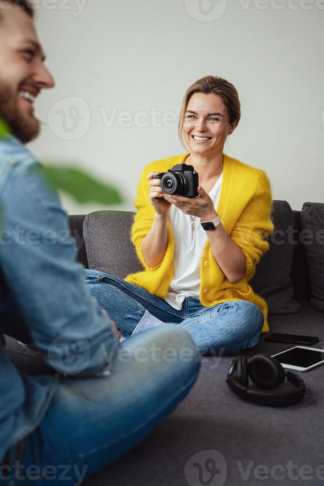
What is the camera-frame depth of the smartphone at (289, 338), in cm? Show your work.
Opposite edges: (265, 337), (319, 342)
Physical size across the view: about 19.4 cm
Size in pixels = sqrt((319 - 265)^2 + (342 - 337)^2) = 54 px
Focal length: about 490 px
Distance = focal length * physical size / size in pixels = 490 * 19.4 / 54 = 176.0 cm
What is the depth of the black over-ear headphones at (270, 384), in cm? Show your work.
Opposite edges: (228, 371), (305, 392)
Physical size across the view: about 20.4 cm
Size in pixels = sqrt((305 - 228)^2 + (392 - 371)^2) = 80 px
Distance = focal length * physical size / size in pixels = 490 * 20.4 / 80 = 125.0 cm
